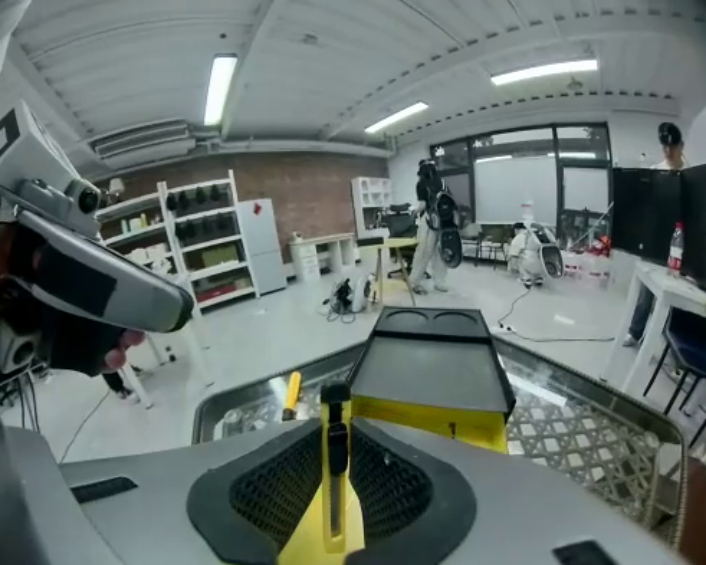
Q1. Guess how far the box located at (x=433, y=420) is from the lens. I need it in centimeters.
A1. It's about 23.9 cm away.

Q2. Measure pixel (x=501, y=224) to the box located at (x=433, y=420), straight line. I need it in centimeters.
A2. They're about 470.8 cm apart.

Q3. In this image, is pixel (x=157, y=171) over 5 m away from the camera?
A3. No.

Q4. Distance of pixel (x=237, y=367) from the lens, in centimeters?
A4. It's roughly 146.9 cm from the lens.

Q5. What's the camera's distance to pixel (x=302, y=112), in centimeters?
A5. 308.6 cm from the camera.

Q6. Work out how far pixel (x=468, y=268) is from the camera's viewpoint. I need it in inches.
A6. Roughly 144.9 in.

